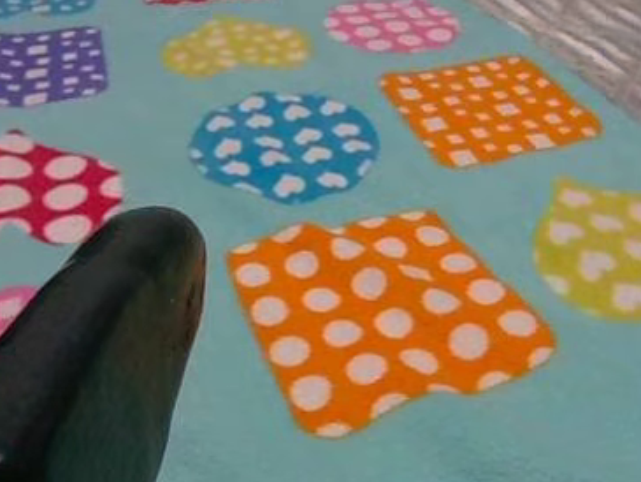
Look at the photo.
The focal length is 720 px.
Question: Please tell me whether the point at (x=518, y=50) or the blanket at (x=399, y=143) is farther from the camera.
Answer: the point at (x=518, y=50)

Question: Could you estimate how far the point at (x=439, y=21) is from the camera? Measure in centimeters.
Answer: 67.0 centimeters

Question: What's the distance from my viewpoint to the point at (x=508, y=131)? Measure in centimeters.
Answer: 51.0 centimeters

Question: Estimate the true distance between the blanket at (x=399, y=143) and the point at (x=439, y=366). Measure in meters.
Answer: 0.206 meters

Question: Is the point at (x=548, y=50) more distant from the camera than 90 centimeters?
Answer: no

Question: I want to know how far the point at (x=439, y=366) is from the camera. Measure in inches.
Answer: 13.3 inches

